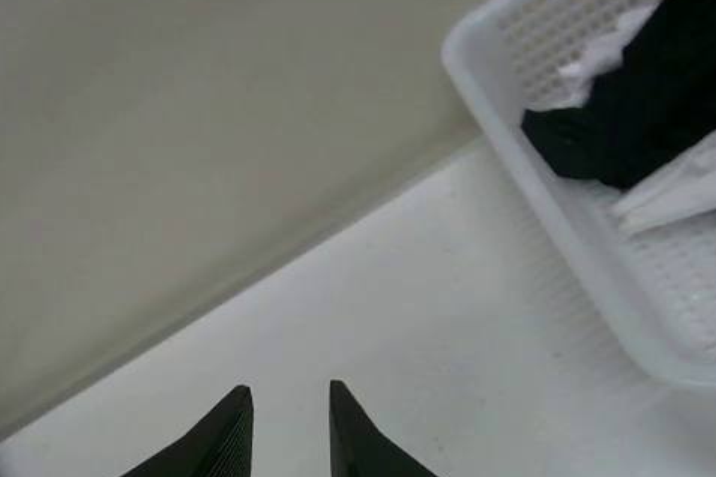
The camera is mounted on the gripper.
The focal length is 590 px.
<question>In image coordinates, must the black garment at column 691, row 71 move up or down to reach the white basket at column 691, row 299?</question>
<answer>Down.</answer>
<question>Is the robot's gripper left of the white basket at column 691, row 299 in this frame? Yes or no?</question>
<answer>Yes.</answer>
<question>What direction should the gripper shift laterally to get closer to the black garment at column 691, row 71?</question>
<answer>Right.</answer>
